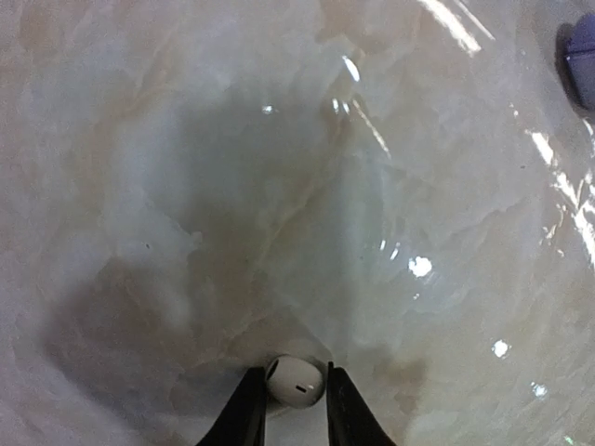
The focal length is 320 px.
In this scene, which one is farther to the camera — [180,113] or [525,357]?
[525,357]

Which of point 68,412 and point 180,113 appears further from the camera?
point 68,412

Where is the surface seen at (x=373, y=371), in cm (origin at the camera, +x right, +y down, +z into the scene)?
(2.7, 5.2, 9.7)

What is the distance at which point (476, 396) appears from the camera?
4.21 inches

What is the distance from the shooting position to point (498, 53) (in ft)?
0.249

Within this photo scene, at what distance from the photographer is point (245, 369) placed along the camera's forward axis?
0.094 meters

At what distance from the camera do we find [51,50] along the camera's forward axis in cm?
6.7

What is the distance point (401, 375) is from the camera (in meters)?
0.099

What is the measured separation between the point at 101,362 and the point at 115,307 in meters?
0.027

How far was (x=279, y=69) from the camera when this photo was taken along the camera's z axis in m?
0.074

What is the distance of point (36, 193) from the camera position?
76 millimetres

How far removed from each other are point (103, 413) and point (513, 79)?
0.195 m

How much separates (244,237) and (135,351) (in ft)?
0.184

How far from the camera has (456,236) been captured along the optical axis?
0.088 m

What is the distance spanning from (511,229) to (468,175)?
2.8cm

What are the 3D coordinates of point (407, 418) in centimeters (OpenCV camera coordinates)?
(4.6, 8.1, 10.5)

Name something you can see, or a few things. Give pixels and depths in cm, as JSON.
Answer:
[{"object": "white earbud", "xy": [296, 381], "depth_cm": 8.5}]
